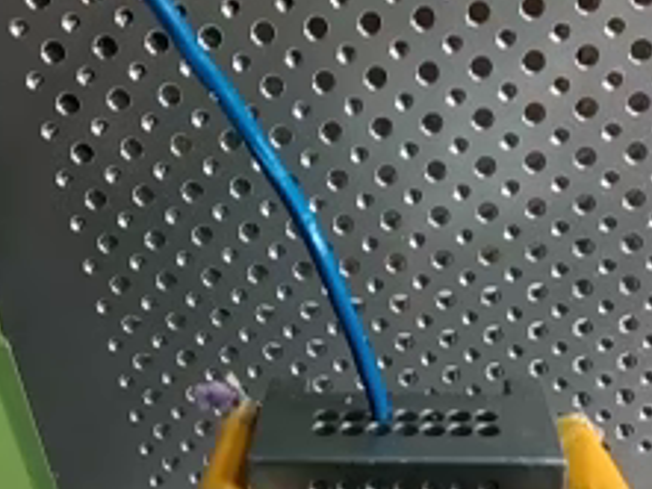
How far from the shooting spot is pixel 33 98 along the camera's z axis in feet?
1.184

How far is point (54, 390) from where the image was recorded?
0.423 metres

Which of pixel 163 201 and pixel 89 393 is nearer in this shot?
pixel 163 201

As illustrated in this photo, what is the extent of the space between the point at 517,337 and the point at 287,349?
104mm

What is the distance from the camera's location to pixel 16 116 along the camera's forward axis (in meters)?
0.365

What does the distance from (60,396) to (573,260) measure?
24.4cm

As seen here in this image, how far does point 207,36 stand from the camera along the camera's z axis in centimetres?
34.6

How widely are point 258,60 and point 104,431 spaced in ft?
0.651

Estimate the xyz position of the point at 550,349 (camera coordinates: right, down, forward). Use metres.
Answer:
(0.101, 0.047, 0.394)

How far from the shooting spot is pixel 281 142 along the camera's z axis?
363mm

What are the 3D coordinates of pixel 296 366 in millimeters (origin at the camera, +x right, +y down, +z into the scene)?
(-14, 57, 411)

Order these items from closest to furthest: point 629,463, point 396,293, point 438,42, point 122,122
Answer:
point 438,42 < point 122,122 < point 396,293 < point 629,463

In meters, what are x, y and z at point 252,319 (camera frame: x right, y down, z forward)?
(-0.033, 0.034, 0.398)

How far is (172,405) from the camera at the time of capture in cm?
42.2

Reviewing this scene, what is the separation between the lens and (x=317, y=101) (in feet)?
1.155

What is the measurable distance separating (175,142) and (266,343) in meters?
0.098

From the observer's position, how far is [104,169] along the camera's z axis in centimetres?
37.2

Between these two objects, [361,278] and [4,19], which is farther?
[361,278]

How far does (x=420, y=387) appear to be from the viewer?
0.407 meters

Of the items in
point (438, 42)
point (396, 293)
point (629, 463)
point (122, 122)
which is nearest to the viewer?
point (438, 42)

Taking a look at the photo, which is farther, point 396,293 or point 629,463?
point 629,463

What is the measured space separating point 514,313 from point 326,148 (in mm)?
113

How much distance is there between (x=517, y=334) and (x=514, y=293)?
21 millimetres
